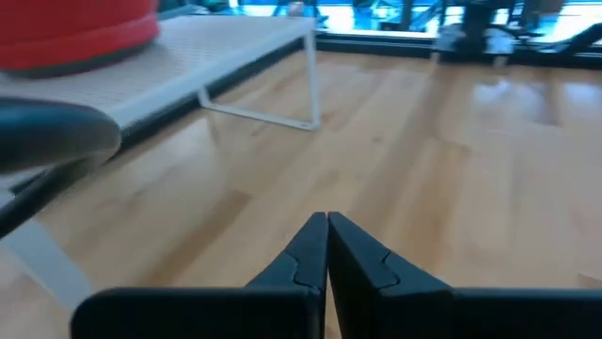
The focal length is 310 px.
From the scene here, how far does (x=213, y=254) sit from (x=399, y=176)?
19.8cm

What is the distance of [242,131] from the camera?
16.83 inches

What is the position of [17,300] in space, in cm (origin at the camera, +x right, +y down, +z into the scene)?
(-22.7, 10.2, 24.0)

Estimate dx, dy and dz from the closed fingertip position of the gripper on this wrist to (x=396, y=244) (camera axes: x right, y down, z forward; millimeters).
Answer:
(67, 40, 142)

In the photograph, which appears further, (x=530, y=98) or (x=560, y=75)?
(x=560, y=75)

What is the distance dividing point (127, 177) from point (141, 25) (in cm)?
18.3

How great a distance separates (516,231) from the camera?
0.824 ft

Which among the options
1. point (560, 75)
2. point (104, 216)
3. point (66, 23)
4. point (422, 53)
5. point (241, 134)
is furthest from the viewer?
point (422, 53)

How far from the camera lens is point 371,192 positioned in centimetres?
30.4

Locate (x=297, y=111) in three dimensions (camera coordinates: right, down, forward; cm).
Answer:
(-0.8, -9.2, 46.1)

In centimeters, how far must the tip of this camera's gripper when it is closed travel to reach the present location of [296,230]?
16.8

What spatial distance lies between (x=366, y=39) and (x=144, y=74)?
572 millimetres

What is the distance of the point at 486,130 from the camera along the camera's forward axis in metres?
0.374

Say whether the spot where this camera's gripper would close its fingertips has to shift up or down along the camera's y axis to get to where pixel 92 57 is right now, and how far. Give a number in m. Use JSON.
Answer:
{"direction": "up", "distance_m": 0.110}

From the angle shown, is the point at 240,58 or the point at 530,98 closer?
the point at 240,58

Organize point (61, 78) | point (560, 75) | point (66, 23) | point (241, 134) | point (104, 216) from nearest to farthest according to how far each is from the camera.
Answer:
point (66, 23) < point (61, 78) < point (104, 216) < point (241, 134) < point (560, 75)

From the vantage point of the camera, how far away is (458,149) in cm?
34.9

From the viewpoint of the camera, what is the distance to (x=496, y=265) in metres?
0.228

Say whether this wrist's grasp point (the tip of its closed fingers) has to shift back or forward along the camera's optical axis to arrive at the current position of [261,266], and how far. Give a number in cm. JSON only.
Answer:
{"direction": "forward", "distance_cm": 13.6}

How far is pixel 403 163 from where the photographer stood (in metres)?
0.337

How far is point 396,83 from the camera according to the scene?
513 mm

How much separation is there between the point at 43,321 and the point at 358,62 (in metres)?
0.596

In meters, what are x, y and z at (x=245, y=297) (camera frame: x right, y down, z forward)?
(-0.006, 0.014, 0.034)

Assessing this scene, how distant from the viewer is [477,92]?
1.508ft

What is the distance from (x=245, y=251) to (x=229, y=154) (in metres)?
0.158

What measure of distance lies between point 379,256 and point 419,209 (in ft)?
0.748

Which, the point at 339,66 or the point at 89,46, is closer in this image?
the point at 89,46
